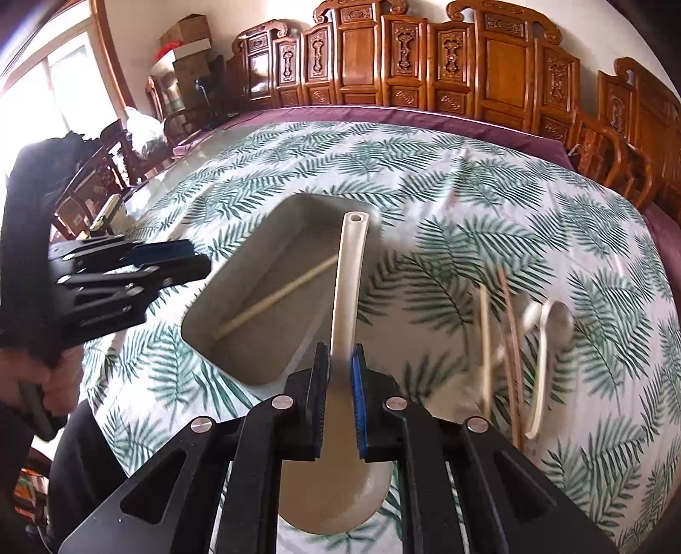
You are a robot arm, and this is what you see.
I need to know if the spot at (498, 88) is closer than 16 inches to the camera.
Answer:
no
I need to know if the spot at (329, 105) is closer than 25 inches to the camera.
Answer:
no
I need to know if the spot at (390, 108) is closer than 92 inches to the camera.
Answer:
yes
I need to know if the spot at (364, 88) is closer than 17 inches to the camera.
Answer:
no
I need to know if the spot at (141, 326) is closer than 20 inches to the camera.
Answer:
yes
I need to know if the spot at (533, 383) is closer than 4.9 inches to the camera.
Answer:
no
